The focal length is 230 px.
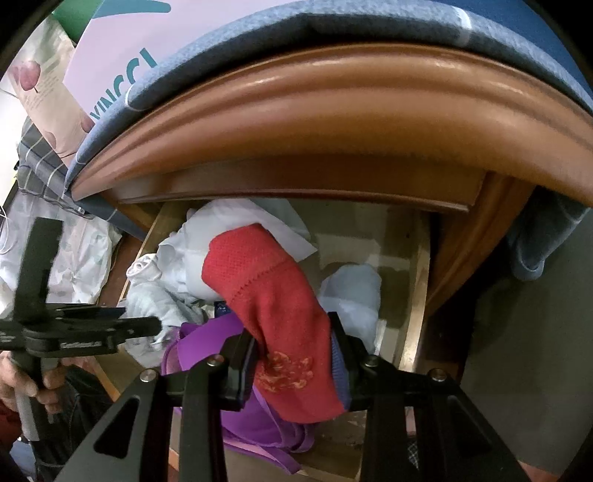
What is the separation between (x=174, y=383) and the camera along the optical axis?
68 millimetres

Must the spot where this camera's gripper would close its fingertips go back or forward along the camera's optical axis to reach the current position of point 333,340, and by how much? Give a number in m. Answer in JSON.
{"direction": "back", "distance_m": 0.027}

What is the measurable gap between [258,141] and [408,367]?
0.529ft

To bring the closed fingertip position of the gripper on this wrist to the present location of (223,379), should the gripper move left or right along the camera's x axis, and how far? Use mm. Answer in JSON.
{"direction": "left", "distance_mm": 27}

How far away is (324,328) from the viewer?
4.13 inches

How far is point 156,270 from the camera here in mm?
268

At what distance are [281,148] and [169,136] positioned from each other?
0.050 m

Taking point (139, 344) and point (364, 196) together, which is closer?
point (364, 196)

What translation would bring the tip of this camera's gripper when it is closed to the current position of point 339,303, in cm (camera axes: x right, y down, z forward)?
(3.9, 0.4, 5.9)

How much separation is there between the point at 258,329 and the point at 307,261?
18.1 cm

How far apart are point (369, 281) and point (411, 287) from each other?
1.56 inches

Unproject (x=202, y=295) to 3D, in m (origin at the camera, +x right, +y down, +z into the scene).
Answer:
(-0.095, 0.042, 0.227)

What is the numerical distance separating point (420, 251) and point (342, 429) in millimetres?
185

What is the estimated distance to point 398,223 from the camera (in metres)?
0.257

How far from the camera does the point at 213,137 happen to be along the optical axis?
0.066 meters

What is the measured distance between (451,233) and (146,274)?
334 millimetres

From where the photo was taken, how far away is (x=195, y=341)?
15.0cm

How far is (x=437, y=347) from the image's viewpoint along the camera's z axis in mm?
360

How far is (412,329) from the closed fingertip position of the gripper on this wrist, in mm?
88

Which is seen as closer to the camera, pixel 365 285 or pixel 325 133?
pixel 325 133

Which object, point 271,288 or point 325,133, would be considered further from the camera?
point 271,288

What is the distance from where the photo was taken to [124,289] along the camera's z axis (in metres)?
0.273

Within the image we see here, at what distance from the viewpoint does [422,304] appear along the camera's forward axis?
5.81 inches

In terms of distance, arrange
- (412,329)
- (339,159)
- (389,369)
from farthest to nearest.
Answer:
(412,329), (339,159), (389,369)

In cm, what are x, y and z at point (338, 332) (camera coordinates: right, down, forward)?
(2.1, 3.6, 10.0)

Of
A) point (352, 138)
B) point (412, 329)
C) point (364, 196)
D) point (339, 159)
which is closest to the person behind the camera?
point (352, 138)

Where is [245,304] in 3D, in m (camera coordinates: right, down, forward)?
(-0.021, 0.021, 0.097)
